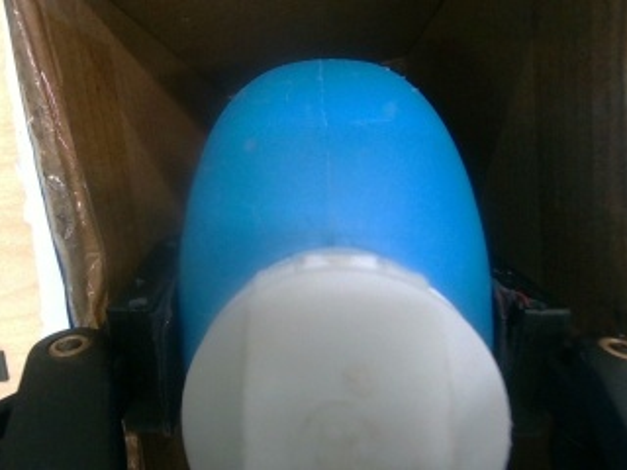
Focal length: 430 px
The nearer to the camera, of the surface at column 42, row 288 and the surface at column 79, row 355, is the surface at column 79, row 355.
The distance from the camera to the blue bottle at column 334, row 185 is 7.3 cm.
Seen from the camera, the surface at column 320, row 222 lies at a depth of 7.1 cm.
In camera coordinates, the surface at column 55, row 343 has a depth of 6.5 cm.
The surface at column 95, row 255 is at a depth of 6.7 cm.
